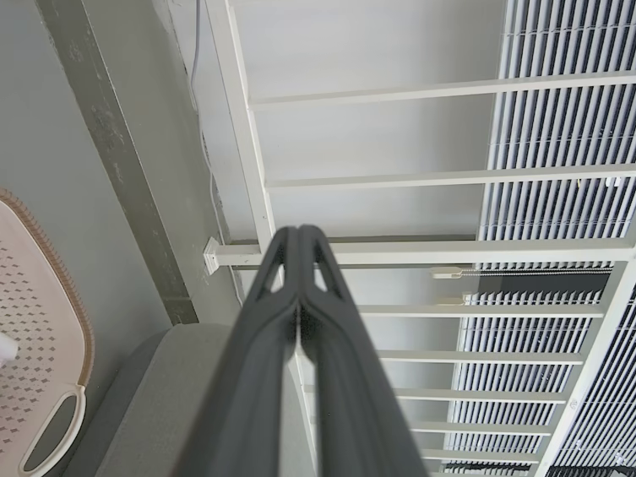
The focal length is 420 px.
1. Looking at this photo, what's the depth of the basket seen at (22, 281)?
Around 448 mm.
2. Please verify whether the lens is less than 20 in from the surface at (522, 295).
no
